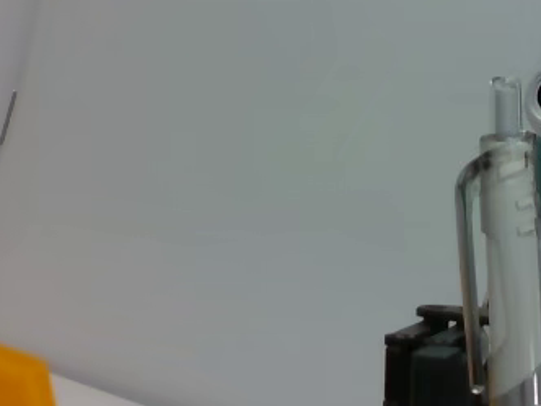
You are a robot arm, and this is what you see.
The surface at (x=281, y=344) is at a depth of seventy-seven centimetres.
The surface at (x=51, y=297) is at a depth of eighty centimetres.
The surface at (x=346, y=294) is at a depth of seventy-six centimetres.
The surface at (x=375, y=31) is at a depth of seventy-three centimetres.
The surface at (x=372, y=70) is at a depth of seventy-three centimetres.
